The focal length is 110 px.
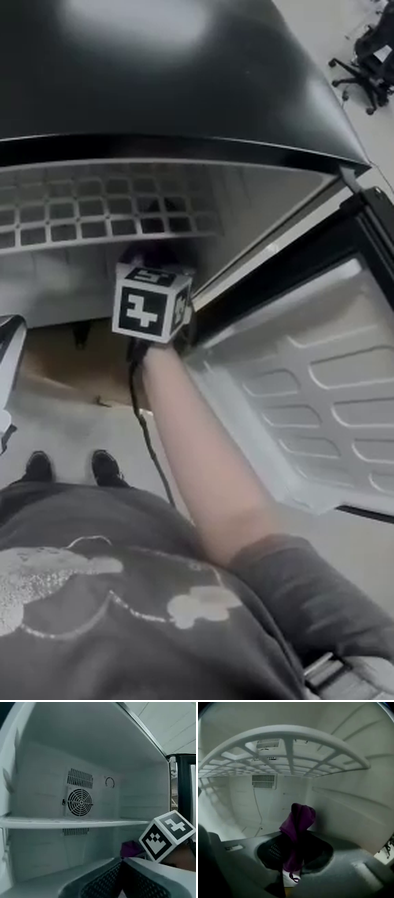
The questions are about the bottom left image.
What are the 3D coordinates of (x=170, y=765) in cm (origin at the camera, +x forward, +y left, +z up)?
(30.1, -22.7, 11.7)

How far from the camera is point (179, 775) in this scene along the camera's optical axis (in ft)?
0.880

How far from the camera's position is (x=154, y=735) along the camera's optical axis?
215.1 cm

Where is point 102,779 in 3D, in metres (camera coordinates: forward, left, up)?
(0.407, -0.016, 0.074)

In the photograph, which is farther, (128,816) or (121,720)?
(128,816)

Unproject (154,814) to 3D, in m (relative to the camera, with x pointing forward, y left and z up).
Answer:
(0.319, -0.179, -0.045)

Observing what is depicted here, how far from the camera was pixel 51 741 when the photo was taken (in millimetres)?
269

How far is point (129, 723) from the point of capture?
7.41 inches

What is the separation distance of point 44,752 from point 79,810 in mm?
190

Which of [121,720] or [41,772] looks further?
[41,772]

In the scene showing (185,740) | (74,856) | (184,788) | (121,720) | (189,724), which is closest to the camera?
(121,720)

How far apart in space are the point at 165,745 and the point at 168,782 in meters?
2.922

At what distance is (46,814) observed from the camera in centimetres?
28.6

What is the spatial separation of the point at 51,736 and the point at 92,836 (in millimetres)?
317

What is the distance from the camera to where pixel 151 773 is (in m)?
0.345

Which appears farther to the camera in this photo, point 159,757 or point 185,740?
point 185,740

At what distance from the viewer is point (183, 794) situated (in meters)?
0.255

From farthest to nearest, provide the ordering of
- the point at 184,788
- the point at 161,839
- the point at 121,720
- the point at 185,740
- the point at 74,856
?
the point at 185,740 > the point at 74,856 > the point at 184,788 > the point at 121,720 > the point at 161,839

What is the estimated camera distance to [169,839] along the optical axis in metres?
0.147

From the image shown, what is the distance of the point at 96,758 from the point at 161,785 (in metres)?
0.224

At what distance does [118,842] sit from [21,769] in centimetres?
39.6

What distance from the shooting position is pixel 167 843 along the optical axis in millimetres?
148

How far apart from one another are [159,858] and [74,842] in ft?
0.807
